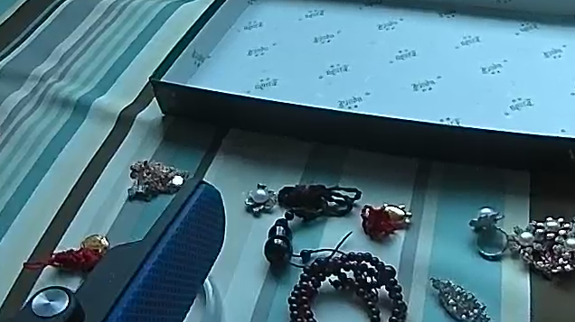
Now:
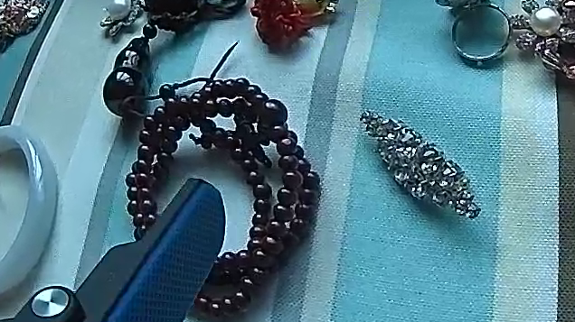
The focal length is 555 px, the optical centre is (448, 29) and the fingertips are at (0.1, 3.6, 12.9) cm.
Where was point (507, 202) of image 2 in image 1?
out of view
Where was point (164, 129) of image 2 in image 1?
[310, 275]
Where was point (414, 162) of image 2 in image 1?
[460, 301]
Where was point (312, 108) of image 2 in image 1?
[400, 272]
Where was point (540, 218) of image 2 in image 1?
out of view
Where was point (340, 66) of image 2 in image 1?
[414, 252]
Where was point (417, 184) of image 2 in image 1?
[460, 312]
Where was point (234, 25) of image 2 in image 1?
[345, 221]
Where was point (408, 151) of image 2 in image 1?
[457, 295]
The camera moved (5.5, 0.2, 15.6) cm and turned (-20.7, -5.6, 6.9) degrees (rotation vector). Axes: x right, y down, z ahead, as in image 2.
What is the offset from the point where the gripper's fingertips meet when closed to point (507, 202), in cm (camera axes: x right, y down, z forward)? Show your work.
Match in image 1: out of view, so can't triangulate
Estimated depth ≈ 14.2 cm
Right of the camera ≈ 1.6 cm
Down from the camera ≈ 4.6 cm
Offset = (right, down, depth) − fingertips = (1.6, 4.6, 14.2) − (0.1, 3.6, 12.9) = (1.5, 1.0, 1.3) cm
Is that point where the fingertips would close? maybe
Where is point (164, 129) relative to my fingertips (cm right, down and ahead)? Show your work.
Match in image 1: (310, 275)
Lens distortion: too large to triangulate
Estimated depth ≈ 15.3 cm
Right of the camera ≈ -8.8 cm
Down from the camera ≈ 3.1 cm
Offset = (right, down, depth) − fingertips = (-8.8, 3.1, 15.3) − (0.1, 3.6, 12.9) = (-8.9, -0.5, 2.4) cm
Is that point where the fingertips would close? no
